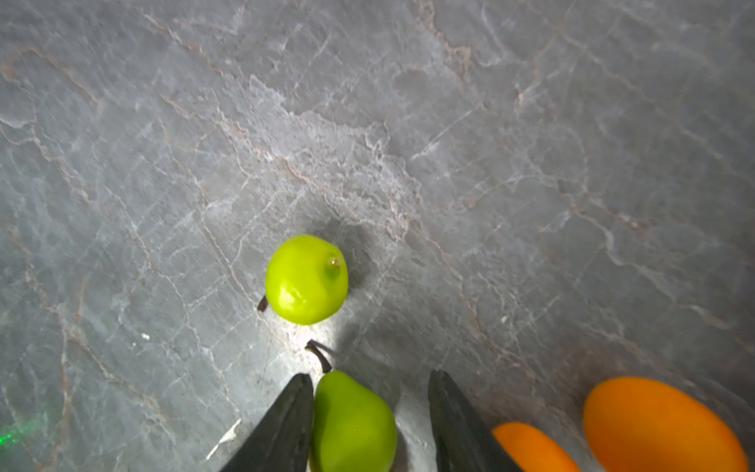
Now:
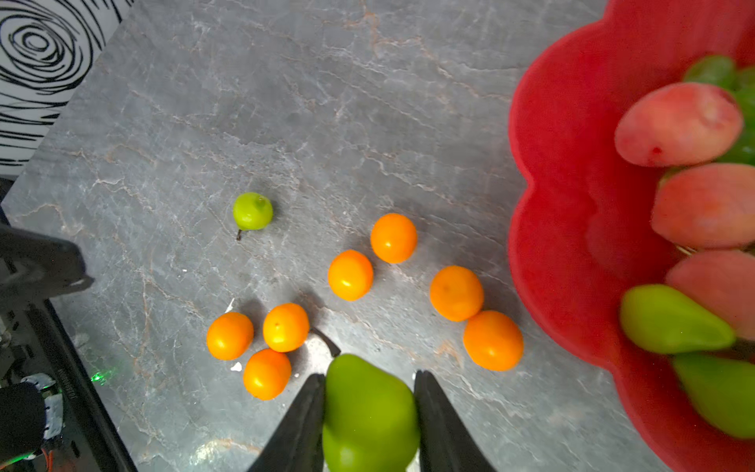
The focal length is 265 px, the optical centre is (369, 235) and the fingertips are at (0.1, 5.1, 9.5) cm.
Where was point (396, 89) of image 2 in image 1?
[679, 72]
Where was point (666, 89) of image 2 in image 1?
out of view
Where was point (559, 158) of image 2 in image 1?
out of view
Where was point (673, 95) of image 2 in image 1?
out of view
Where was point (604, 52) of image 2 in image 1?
out of view
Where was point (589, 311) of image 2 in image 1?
out of view
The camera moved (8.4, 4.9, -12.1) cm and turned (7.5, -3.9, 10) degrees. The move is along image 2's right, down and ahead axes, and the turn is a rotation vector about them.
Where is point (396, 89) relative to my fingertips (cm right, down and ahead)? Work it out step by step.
Same point in image 1: (679, 72)
Lens distortion: small
Corrected for the turn = (679, 72) rotated by (-7.5, 3.9, -10) degrees = (665, 55)
Parallax in x = 665 - 396 = 269 px
Pixels from centre = 665 - 369 = 296 px
Depth = (focal length * move right - pixels from centre * move ahead) / parallax = (265 * 8.4 - 296 * (-12.1)) / 269 = (2226 - (-3581.6)) / 269 = 5807.6 / 269 = 21.6 cm
Right of the camera: about 2.2 cm
Down from the camera: about -11.0 cm
Offset = (right, down, depth) - fingertips = (2.2, -11.0, 21.6) - (0.1, 5.1, 9.5) = (2.1, -16.1, 12.1) cm
Is that point where the fingertips would close? no
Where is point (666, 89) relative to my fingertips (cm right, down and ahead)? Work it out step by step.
Same point in image 1: out of view, so can't triangulate
Estimated depth: about 13.9 cm
Right of the camera: about 15.6 cm
Down from the camera: about -7.1 cm
Offset = (right, down, depth) - fingertips = (15.6, -7.1, 13.9) - (0.1, 5.1, 9.5) = (15.5, -12.2, 4.4) cm
Is that point where the fingertips would close? no
